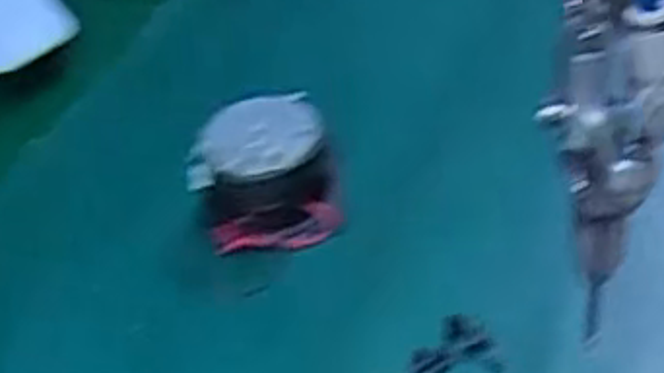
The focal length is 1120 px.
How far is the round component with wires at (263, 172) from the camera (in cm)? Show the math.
Opposite edges: (263, 94), (263, 250)
Actual span ~ 5.8 cm
Span in pixels = 250 - 94 = 156 px
Depth = focal length * actual span / span in pixels = 1120 * 5.8 / 156 = 41.6 cm
